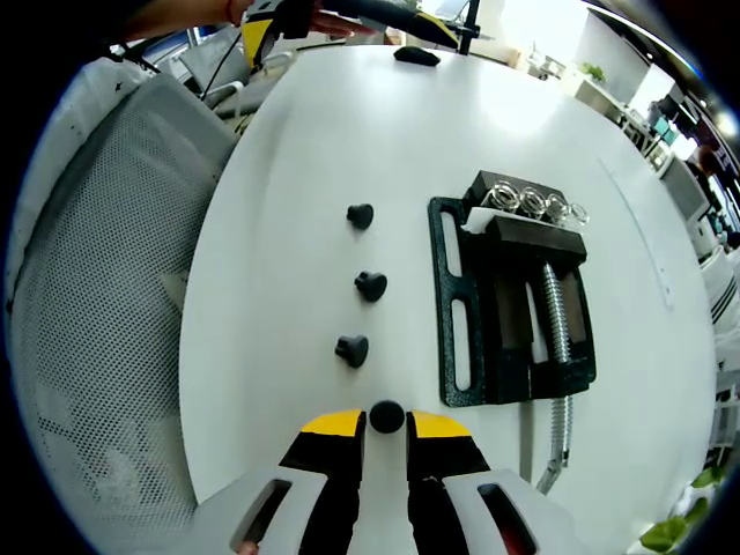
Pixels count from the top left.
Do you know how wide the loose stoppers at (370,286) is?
About 17 millimetres
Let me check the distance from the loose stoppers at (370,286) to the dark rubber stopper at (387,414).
About 74 millimetres
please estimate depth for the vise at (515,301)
About 131 millimetres
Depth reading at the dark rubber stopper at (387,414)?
About 122 millimetres
